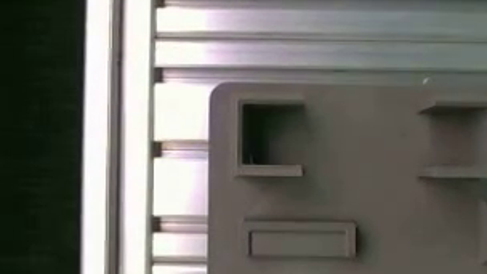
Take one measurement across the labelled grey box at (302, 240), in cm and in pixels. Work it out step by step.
Physical span ≈ 5.6 cm
Endpoints: (245, 239), (356, 241)
Span in the image = √((356 − 245)² + (241 − 239)²) = 111 px
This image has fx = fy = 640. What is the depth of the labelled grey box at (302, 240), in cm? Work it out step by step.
Depth = focal length × physical span / span in the image = 640 × 5.6 / 111 = 32.3 cm
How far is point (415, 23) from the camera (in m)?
0.343
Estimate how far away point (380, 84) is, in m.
0.342
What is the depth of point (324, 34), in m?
0.343
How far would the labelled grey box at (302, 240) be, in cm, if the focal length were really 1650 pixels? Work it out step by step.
Depth = focal length × physical span / span in the image = 1650 × 5.6 / 111 = 83.2 cm
